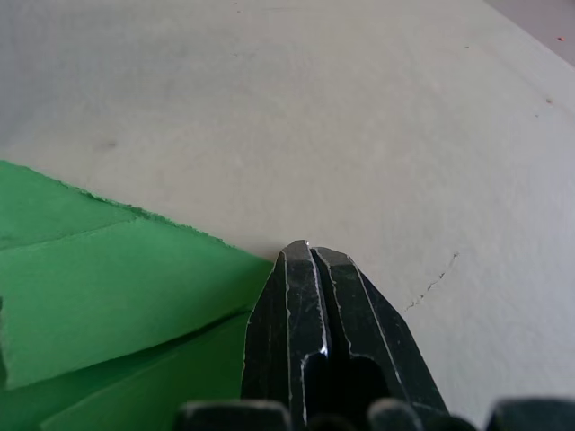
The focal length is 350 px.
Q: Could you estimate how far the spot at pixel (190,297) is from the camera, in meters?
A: It's 0.088 meters away.
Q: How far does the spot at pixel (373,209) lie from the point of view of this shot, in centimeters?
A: Estimated at 11.9 centimeters.
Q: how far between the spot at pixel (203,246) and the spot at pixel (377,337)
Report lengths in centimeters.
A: ~5.4 centimeters
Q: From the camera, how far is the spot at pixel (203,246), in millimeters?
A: The spot at pixel (203,246) sits about 96 millimeters away.
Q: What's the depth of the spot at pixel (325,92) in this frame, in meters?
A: About 0.148 meters.
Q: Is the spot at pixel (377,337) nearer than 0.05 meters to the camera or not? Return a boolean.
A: false
